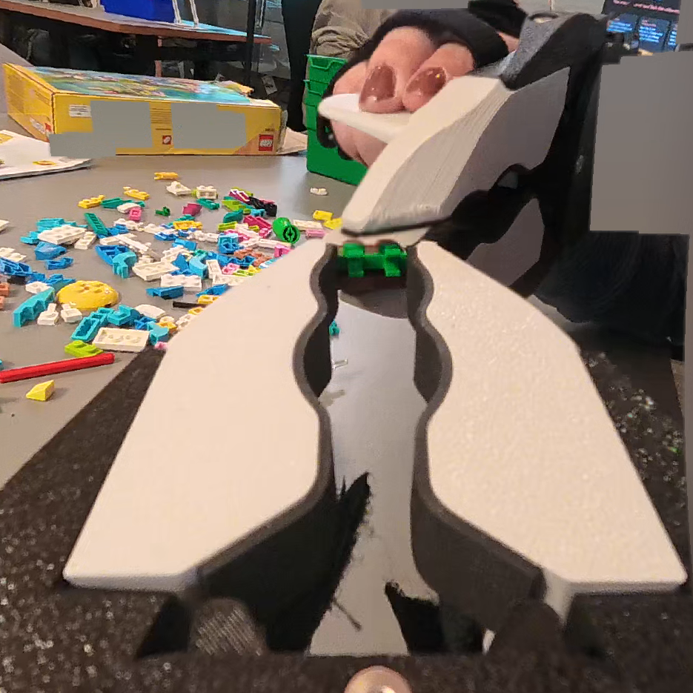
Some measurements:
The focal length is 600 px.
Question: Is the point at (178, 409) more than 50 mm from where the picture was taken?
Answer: yes

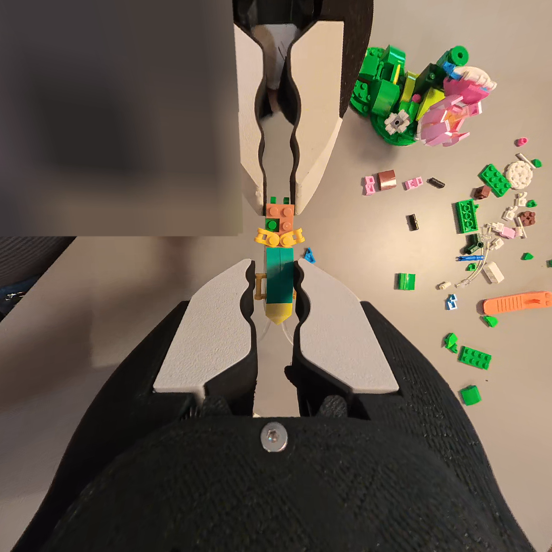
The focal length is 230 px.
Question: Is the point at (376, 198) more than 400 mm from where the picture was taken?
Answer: no

